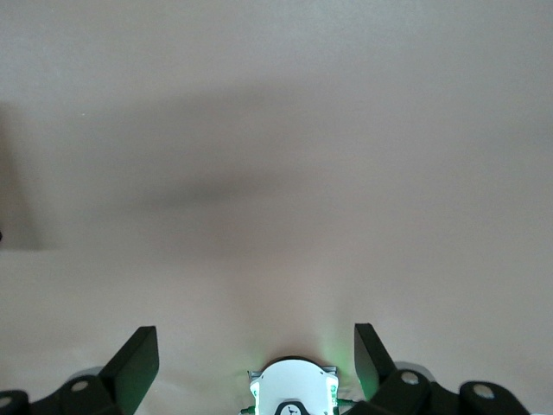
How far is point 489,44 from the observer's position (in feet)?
1.412

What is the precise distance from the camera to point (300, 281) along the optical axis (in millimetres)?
608

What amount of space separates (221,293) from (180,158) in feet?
0.869

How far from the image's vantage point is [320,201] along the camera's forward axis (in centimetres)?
53.7

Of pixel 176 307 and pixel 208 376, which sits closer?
pixel 176 307

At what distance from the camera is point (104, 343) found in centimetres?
69.6

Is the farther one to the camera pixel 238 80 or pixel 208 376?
pixel 208 376

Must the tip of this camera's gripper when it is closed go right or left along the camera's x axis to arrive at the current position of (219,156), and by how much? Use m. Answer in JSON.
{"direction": "left", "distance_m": 0.080}

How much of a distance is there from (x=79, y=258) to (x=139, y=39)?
0.396 meters

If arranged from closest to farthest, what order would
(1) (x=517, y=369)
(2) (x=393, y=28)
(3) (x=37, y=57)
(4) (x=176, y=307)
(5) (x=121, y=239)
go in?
(2) (x=393, y=28), (3) (x=37, y=57), (5) (x=121, y=239), (4) (x=176, y=307), (1) (x=517, y=369)

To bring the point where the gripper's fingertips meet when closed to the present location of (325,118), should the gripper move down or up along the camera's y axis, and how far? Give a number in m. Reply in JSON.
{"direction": "up", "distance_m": 0.189}

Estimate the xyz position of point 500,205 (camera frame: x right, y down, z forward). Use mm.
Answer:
(354, -6, 528)

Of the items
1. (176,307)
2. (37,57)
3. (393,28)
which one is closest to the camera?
(393,28)

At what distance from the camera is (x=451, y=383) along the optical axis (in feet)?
2.343

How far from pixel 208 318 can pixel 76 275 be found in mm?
259

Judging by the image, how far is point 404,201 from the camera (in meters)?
0.532

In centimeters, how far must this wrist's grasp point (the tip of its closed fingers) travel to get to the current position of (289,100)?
37.4

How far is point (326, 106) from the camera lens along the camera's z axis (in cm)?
47.2

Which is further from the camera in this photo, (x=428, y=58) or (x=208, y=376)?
(x=208, y=376)

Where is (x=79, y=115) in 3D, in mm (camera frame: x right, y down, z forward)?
(-295, -138, 489)

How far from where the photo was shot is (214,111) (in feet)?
1.574

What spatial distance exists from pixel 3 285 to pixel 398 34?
80.4cm

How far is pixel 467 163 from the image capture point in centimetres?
50.1

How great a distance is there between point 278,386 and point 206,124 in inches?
20.05

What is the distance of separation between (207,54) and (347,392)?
725mm

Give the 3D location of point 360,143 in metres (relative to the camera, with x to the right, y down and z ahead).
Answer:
(0.121, -0.097, 0.493)

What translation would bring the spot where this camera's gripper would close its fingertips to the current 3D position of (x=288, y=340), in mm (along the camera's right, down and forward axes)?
(30, 206, 510)
